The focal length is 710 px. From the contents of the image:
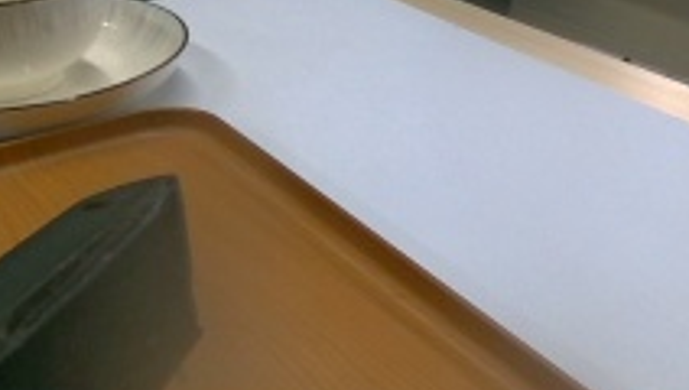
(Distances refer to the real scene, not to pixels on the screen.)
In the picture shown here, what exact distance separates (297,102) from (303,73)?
0.044m

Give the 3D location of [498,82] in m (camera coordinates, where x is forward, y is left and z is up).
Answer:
(0.450, -0.101, 0.073)

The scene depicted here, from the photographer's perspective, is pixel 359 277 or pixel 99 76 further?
pixel 99 76

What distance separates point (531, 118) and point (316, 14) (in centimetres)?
22.8

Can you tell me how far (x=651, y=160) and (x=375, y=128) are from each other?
15.4 centimetres

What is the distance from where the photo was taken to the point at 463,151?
376 mm

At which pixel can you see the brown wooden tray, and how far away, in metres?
[271,333], 0.260 metres

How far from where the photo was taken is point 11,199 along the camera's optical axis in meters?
0.339

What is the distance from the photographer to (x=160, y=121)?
38.9 cm

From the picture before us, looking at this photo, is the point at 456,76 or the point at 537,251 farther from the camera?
the point at 456,76

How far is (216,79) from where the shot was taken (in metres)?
0.459

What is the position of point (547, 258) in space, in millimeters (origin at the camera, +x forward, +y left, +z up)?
(295, -87, -27)

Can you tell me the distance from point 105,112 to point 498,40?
0.304 meters

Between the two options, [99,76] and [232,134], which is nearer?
[232,134]

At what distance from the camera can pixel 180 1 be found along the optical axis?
0.589 m

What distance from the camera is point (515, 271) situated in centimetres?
28.9

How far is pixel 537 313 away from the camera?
0.267 m

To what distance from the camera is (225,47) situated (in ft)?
1.660
